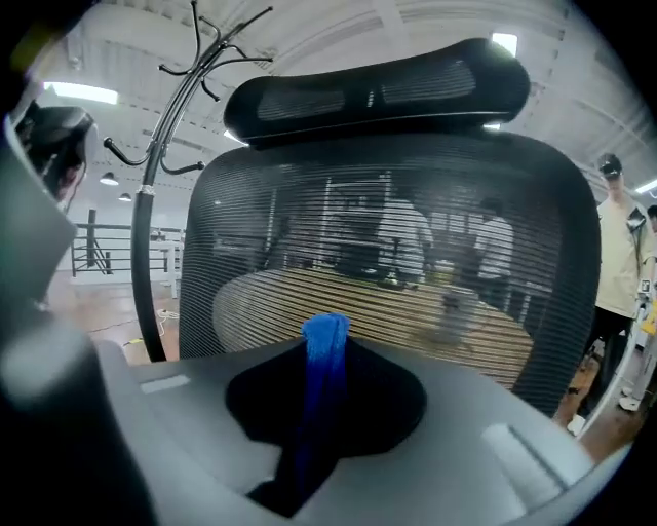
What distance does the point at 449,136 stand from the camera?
10.2cm

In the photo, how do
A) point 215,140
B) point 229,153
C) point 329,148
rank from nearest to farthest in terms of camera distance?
1. point 329,148
2. point 229,153
3. point 215,140

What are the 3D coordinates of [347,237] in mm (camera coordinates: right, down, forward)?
(14, -20, 135)

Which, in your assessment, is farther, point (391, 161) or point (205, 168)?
point (205, 168)

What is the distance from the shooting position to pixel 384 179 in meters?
0.124

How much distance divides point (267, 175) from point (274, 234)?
3.24 inches

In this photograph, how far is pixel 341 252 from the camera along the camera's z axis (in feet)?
0.446

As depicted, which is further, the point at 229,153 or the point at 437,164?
the point at 229,153

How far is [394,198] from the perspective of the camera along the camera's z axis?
4.78 inches

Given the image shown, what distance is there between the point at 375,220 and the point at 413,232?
0.033 metres

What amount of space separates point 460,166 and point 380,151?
75 millimetres

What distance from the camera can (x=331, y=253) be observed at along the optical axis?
0.139 metres

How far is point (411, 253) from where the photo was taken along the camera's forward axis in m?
0.116

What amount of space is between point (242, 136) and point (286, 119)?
0.075 metres

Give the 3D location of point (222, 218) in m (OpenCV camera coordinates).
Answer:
(-0.153, -0.059, 0.186)

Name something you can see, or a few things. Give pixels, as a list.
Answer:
- blue cloth (324, 354)
- mesh (410, 236)

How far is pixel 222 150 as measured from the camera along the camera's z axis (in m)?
2.447

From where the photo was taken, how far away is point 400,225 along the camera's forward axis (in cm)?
12.0
